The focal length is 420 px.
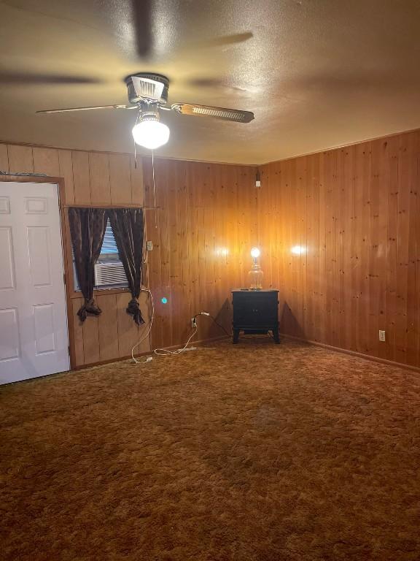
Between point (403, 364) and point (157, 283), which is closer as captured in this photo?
point (403, 364)

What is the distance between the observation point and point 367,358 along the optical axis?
188 inches

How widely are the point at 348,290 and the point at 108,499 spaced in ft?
11.7

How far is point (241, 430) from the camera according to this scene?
3137 millimetres

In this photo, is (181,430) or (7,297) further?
(7,297)

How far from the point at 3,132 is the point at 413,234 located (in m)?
4.06

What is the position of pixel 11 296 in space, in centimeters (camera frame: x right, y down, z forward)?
(-204, 16, 427)

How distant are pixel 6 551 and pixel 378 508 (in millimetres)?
1887

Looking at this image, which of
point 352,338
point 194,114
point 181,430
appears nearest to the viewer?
point 194,114

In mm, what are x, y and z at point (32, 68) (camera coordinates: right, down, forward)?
(-1023, -1220, 2396)

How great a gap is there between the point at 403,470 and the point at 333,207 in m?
3.19

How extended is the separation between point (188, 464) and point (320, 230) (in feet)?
11.3

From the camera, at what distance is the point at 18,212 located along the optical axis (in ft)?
14.0

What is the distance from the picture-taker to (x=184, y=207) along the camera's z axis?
541 cm

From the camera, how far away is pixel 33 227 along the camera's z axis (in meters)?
4.35

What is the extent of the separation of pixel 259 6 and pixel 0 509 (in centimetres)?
286

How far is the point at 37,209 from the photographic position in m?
4.37

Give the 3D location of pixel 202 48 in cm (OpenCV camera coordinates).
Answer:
(-4, -122, 220)

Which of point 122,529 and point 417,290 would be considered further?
point 417,290

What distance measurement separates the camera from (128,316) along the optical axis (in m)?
5.04

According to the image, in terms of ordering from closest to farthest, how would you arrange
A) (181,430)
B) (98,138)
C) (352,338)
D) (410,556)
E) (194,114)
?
(410,556), (194,114), (181,430), (98,138), (352,338)

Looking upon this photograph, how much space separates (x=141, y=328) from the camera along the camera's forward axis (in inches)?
203

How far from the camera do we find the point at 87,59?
2.29 m
